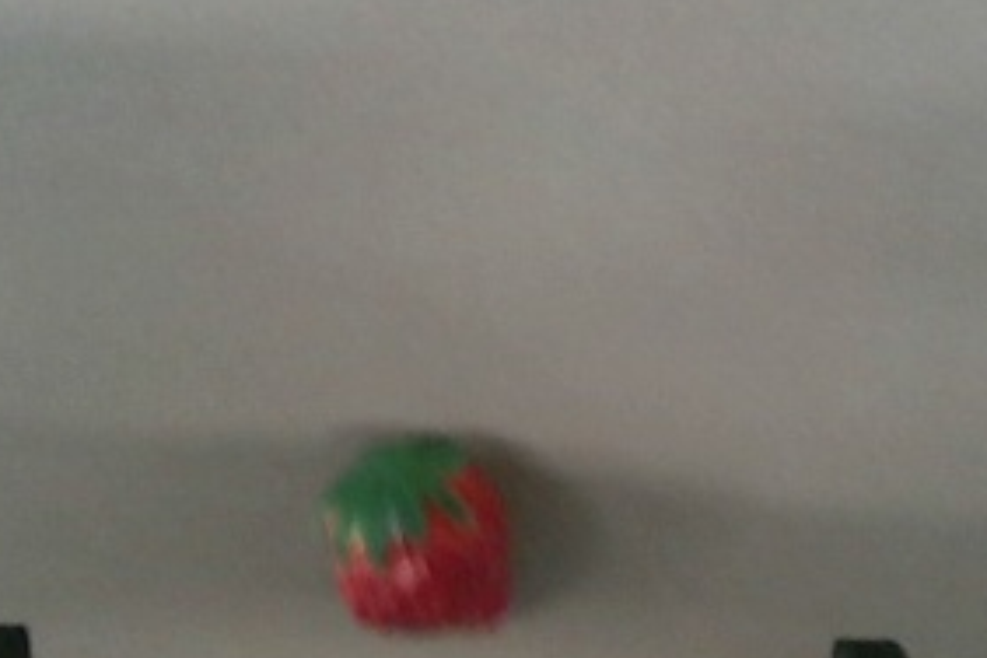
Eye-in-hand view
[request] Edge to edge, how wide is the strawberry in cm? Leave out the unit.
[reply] 2.8
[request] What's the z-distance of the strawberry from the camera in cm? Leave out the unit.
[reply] 21.6
